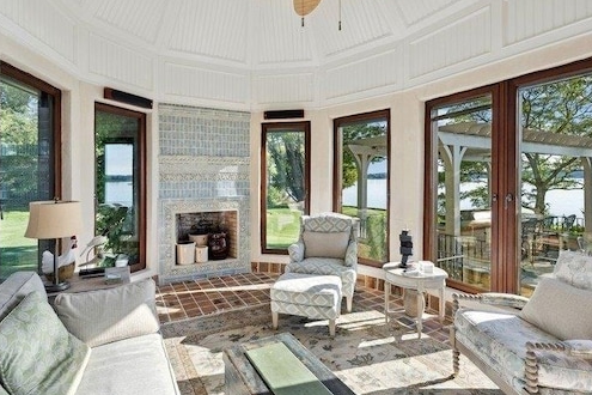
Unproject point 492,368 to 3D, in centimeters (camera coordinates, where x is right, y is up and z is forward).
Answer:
(116, -101, 217)

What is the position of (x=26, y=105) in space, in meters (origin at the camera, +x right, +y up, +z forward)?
(-2.37, 0.80, 2.79)

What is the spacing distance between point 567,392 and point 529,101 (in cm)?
239

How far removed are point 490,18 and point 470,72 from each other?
18.9 inches

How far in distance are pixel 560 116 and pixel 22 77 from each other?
454cm

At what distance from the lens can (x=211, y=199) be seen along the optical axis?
15.8 feet

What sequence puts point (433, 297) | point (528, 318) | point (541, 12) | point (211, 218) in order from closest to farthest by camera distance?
point (528, 318)
point (541, 12)
point (433, 297)
point (211, 218)

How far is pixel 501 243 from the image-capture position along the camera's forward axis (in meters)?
3.40

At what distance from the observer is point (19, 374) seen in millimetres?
1331

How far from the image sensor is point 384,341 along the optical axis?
10.1 feet

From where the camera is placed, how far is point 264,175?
5.14 m

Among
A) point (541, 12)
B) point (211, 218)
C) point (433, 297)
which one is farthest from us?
point (211, 218)

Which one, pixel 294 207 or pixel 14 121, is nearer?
pixel 14 121

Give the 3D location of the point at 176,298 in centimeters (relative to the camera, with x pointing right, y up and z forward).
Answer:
(-141, -118, 394)

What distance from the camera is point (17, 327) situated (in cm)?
142

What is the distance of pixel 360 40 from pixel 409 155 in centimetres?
161

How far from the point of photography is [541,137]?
3.16 m

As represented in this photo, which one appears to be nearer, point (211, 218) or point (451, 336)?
point (451, 336)

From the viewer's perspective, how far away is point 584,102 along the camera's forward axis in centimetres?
287

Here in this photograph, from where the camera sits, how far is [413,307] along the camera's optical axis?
3.60 meters

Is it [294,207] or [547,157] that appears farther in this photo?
[294,207]

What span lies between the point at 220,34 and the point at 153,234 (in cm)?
283

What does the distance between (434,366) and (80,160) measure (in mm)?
3779
